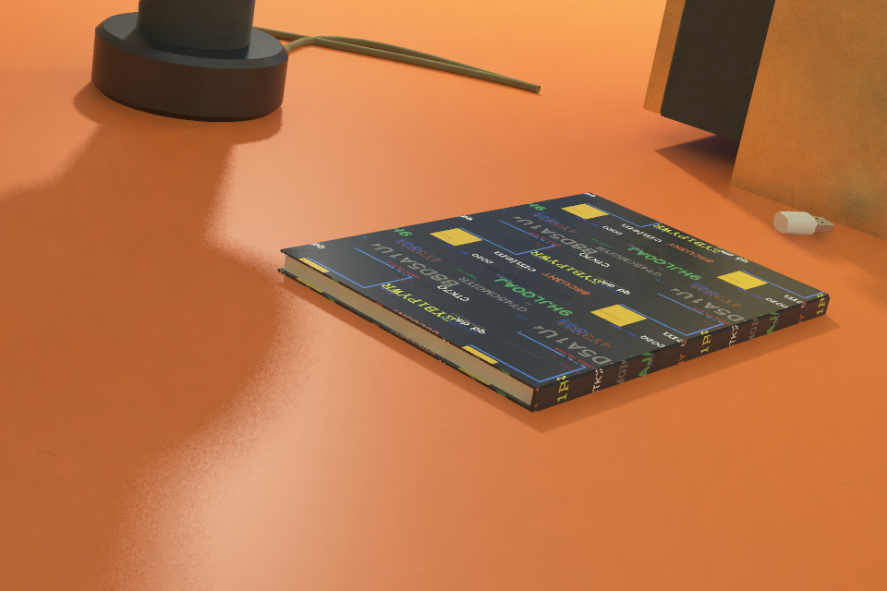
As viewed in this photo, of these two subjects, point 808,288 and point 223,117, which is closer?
point 808,288

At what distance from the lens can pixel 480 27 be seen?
46.41 inches

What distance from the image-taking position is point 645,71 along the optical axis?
3.706 feet

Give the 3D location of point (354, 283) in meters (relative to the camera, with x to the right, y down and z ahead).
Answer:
(-0.036, -0.005, 0.618)

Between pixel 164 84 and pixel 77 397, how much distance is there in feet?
1.104

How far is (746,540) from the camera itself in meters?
0.495

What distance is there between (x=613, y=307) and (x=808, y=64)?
0.888ft

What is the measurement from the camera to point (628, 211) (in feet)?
2.525

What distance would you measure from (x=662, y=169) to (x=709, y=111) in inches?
2.13

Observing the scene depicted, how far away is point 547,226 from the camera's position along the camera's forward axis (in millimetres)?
726

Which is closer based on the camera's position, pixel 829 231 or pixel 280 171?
pixel 280 171

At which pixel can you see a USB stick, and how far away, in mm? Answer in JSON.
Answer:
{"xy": [800, 223], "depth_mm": 808}

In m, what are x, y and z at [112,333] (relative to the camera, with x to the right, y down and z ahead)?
(-0.121, 0.014, 0.560)

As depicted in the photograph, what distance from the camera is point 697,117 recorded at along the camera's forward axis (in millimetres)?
920

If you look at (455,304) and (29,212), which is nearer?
(455,304)

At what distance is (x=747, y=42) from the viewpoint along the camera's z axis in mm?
890

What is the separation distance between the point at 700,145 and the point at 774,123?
0.101 metres

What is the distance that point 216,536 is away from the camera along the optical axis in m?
0.445
